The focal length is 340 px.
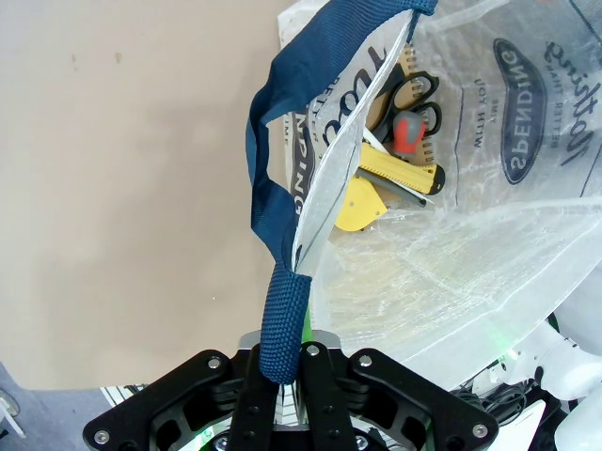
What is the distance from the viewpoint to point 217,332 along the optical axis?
40.7 cm

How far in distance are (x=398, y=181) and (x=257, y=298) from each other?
0.212 metres

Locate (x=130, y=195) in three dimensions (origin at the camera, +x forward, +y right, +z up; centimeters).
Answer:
(34.0, -18.6, 3.7)

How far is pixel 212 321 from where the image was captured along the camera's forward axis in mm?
402

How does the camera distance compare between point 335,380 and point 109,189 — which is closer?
point 335,380

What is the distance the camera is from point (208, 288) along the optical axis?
0.388m

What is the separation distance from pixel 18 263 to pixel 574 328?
3.536 ft

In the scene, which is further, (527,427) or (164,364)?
(527,427)

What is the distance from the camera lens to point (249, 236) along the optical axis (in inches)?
14.89

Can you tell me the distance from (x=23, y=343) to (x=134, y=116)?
0.373 metres

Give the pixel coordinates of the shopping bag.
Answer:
(527, 104)

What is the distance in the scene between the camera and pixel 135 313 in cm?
38.0

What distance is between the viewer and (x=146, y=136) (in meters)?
0.326

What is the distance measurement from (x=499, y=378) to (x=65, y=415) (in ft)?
6.652

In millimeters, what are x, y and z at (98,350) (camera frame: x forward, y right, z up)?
(385, -274, -164)

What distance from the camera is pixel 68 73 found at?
0.940 feet

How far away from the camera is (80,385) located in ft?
1.300

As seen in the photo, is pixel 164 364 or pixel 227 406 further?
pixel 164 364
